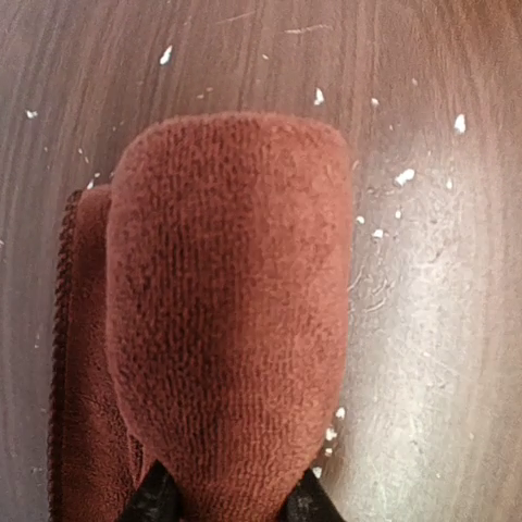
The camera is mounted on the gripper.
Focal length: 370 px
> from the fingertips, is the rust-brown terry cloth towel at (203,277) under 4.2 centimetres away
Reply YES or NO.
NO
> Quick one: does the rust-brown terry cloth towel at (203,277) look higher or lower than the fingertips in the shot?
higher
